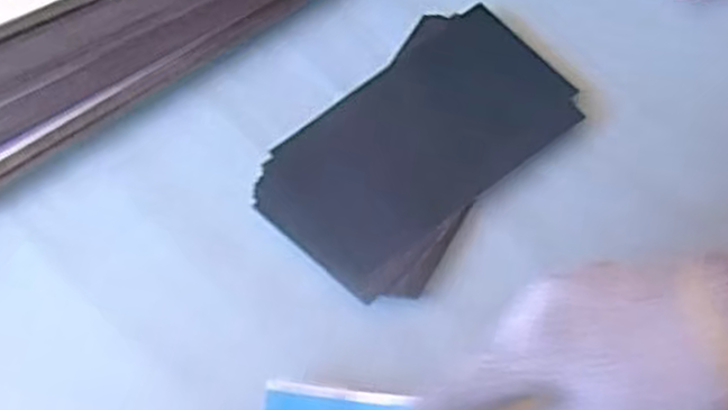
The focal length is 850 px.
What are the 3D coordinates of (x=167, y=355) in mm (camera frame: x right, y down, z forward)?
(-109, 85, 493)

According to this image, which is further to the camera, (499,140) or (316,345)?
(499,140)

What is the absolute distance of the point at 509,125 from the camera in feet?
1.740

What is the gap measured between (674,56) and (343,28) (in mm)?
225

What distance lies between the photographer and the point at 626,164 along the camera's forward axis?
0.526 meters

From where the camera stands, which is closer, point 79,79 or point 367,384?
point 367,384

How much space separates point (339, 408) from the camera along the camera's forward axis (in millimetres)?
456

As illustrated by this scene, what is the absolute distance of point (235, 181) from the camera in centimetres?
53.4

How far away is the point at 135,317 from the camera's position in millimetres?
504

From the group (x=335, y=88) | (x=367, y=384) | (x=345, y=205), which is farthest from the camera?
(x=335, y=88)

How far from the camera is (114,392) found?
1.605 feet

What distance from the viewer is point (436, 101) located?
538 millimetres

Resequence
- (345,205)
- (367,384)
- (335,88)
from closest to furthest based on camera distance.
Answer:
1. (367,384)
2. (345,205)
3. (335,88)

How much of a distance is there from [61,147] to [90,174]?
0.025m

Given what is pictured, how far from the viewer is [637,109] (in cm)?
54.3

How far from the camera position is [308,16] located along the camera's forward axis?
1.882 ft

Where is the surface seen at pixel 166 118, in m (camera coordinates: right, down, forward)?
(-0.123, -0.054, 0.548)

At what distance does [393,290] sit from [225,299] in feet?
0.321

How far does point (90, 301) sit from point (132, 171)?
8.2cm

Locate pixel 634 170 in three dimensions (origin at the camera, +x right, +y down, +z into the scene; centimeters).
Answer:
(17.0, -2.2, 52.4)

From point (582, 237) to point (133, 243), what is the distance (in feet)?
0.880

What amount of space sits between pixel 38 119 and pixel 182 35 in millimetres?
103
